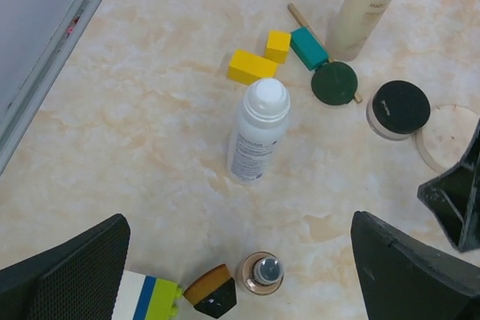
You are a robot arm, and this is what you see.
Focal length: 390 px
If the gripper were to line up with the small tan bottle near [348, 29], would it shift left or right?
=> From what I can see, right.
Estimate the distance between the fingertips and the black round compact near [399, 105].
=> Something like 33.1 centimetres.
Say whether the arm needs to shift left or right to align with the white bottle near [260, 126].
=> That's right.
Is the teal block near [305, 46] less than 80 centimetres from where the fingers end? Return a boolean.
=> true
What's the forward offset of the small tan bottle near [348, 29] from the fingertips along the tool axis?
=> Approx. 30.1 centimetres.
28 centimetres forward along the gripper axis — would that still leave it short of the white bottle near [260, 126]? Return a boolean.
=> false
